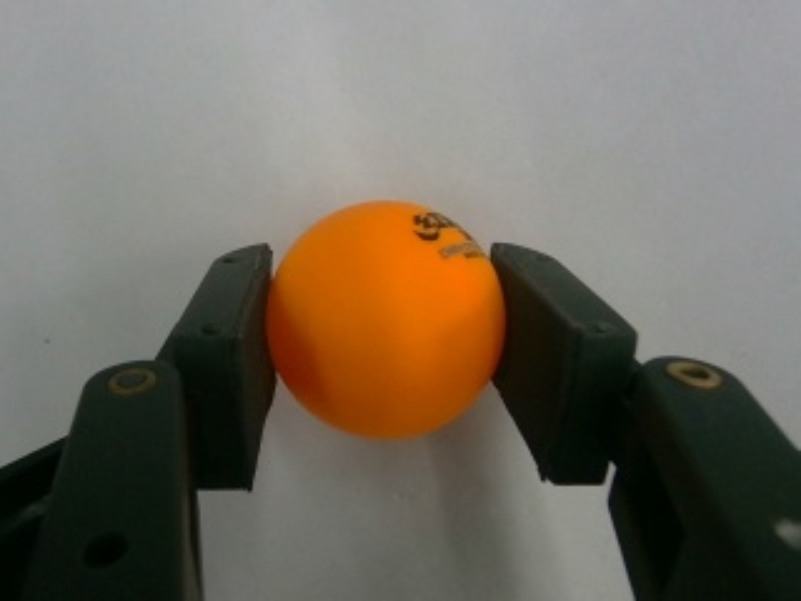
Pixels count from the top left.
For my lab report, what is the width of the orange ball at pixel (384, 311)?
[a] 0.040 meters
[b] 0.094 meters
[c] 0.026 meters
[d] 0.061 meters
[a] 0.040 meters
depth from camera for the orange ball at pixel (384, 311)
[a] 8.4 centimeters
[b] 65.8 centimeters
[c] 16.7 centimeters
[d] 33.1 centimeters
[a] 8.4 centimeters
